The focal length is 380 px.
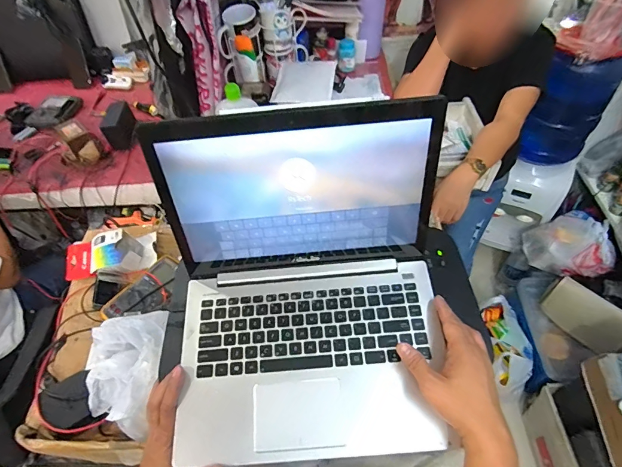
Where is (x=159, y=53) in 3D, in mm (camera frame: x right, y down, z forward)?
(-294, -345, 747)

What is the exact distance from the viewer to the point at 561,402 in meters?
1.104

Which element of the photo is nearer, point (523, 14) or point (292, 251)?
point (292, 251)

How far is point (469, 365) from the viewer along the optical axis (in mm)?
403

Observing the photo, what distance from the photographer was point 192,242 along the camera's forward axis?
502 mm

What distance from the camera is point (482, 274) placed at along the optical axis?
1.706 m

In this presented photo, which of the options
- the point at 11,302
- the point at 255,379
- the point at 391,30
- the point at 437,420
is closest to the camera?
the point at 437,420

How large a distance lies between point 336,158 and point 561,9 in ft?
3.968

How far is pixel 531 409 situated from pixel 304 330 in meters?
1.157

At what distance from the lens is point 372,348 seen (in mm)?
472

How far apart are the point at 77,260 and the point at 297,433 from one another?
0.651 meters

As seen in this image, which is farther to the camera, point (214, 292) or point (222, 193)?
point (214, 292)

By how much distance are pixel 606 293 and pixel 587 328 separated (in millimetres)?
244

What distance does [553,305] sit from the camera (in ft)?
4.163

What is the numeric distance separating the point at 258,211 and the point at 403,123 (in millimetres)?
201

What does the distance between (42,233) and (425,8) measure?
1.761 m

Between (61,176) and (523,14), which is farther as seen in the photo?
(61,176)

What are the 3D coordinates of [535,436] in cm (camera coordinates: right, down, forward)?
(74.4, 67.6, 121.6)

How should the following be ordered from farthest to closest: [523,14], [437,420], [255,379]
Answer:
[523,14] → [255,379] → [437,420]

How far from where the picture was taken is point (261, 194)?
46.9cm

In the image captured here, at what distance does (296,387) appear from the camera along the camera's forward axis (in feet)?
1.491

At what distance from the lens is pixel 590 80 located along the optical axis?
1.126 meters

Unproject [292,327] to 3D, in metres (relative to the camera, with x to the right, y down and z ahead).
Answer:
(-0.025, 0.125, 0.491)
